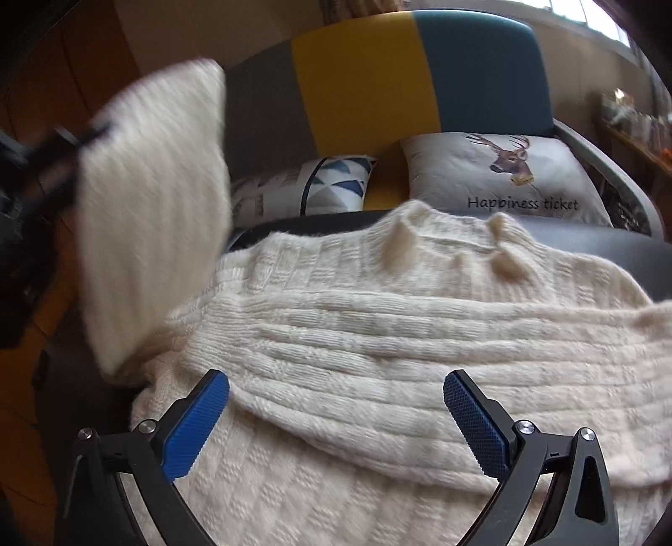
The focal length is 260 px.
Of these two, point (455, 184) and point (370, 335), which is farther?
point (455, 184)

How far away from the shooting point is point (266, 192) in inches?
22.97

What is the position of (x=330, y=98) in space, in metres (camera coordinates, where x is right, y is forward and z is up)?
(-0.011, 0.570, 0.536)

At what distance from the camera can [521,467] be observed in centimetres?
4.4

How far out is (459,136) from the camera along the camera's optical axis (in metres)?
0.471

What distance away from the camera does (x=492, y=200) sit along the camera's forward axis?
413mm

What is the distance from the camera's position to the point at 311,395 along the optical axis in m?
0.158

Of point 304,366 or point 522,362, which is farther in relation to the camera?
point 304,366

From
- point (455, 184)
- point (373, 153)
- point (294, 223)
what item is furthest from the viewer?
point (373, 153)

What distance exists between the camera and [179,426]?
6.5 cm

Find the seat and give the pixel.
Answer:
(609,243)

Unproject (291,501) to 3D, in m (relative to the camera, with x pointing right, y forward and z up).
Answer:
(-0.025, 0.114, -0.123)

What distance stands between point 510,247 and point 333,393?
7.29 inches

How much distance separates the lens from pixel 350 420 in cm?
14.1

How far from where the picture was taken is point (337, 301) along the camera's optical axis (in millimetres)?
202

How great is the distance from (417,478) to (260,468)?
0.095 meters

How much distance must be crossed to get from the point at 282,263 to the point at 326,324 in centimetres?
9.0

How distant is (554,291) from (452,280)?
0.090 m
